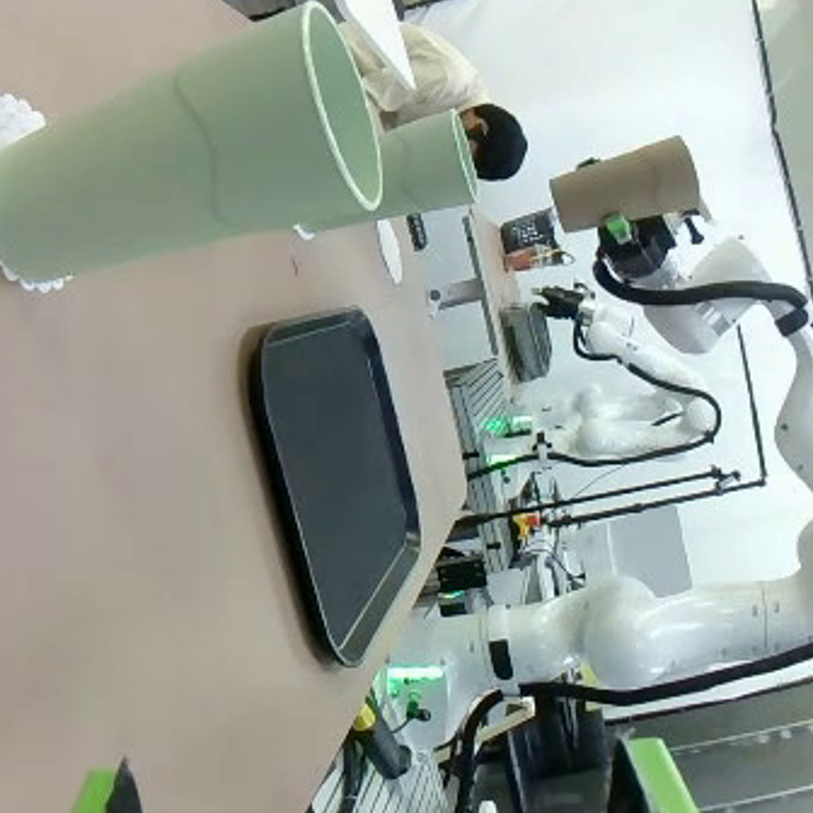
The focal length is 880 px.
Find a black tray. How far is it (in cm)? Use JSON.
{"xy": [320, 395], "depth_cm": 75.6}
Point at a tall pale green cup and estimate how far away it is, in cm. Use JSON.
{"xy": [250, 139], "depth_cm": 28.8}
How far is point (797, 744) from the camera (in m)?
4.058
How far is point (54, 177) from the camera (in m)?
0.316
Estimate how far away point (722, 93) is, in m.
3.248
